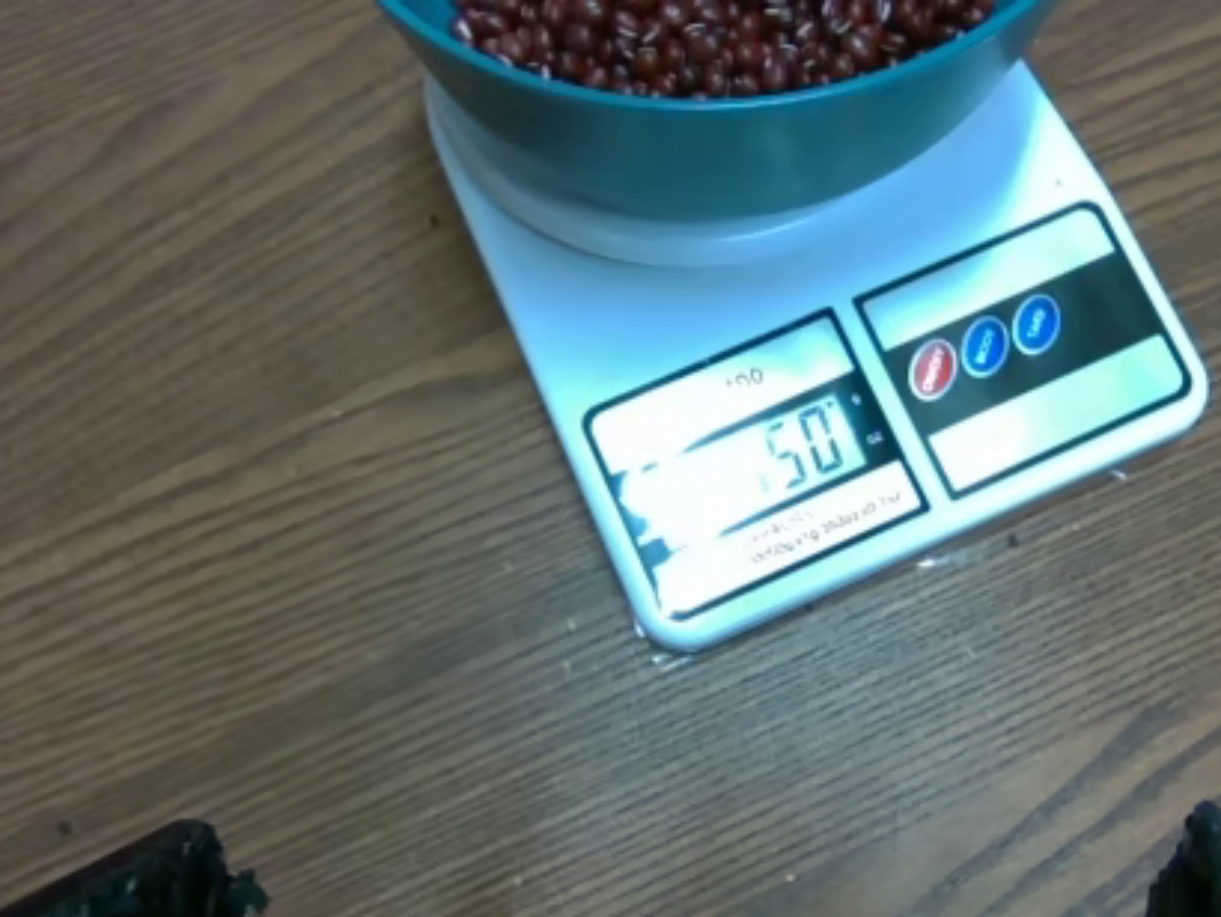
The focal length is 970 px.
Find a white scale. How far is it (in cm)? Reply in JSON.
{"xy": [835, 373], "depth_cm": 23.5}
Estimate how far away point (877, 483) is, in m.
0.231
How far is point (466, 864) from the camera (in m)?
0.226
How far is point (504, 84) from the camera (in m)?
0.165
